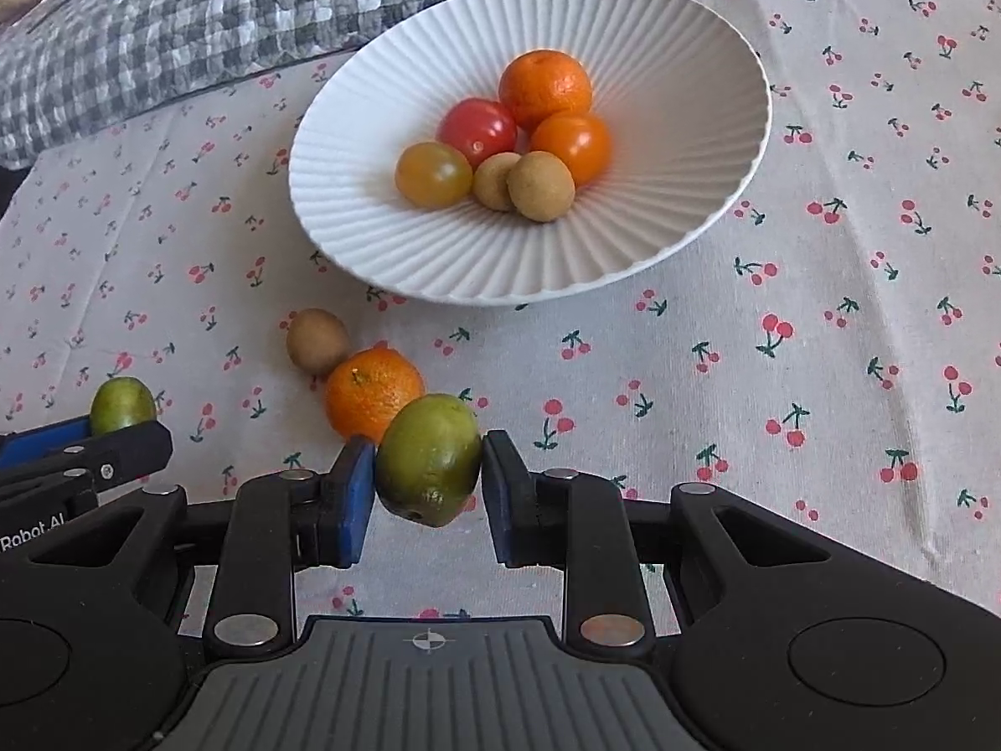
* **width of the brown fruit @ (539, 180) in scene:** 0.025 m
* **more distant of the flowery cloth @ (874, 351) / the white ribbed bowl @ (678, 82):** the white ribbed bowl
